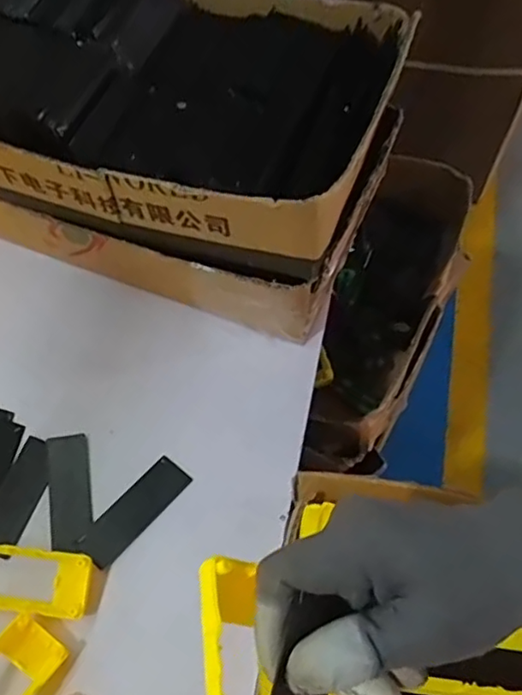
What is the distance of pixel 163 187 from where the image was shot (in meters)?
0.403

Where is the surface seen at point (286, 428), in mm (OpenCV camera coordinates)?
(19, 65, 466)

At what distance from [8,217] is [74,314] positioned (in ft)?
0.324

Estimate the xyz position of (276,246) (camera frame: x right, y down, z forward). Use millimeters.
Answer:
(9, -65, 421)

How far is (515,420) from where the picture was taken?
1415mm

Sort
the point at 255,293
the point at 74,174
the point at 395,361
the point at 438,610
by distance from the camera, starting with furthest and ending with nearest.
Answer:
the point at 395,361 > the point at 255,293 > the point at 74,174 > the point at 438,610

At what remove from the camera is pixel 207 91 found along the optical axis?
0.465 meters

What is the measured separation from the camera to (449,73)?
1341mm

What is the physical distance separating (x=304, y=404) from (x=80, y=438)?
17.7 cm

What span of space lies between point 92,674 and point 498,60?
1.611 meters

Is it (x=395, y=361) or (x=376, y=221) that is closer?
(x=395, y=361)

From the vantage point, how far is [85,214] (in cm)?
45.7

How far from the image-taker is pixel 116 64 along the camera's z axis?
460mm

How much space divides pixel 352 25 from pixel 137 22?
6.47 inches

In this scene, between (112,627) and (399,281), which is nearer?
(112,627)

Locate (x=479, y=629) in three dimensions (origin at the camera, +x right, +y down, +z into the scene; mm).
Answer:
(82, 107, 223)

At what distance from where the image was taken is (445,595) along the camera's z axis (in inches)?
8.81

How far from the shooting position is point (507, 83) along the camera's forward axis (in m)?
1.394

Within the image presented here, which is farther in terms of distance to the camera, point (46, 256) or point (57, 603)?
point (46, 256)

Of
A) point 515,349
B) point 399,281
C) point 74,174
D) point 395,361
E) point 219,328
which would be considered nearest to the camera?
point 74,174

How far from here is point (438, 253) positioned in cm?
85.5

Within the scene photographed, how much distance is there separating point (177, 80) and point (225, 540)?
340 millimetres

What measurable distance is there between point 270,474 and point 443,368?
2.928ft
